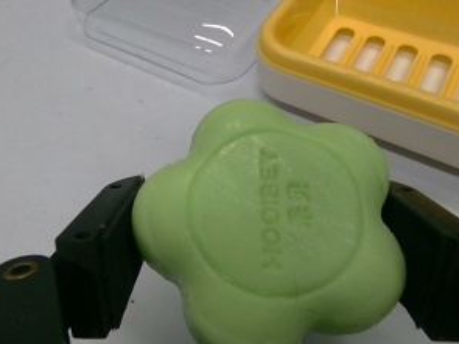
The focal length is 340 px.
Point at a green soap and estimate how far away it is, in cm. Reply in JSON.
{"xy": [260, 229], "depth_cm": 6.7}
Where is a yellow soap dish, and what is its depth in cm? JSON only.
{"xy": [430, 72], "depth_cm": 17.5}
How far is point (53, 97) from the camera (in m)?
0.200
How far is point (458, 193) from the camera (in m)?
0.147
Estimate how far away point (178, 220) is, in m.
0.068
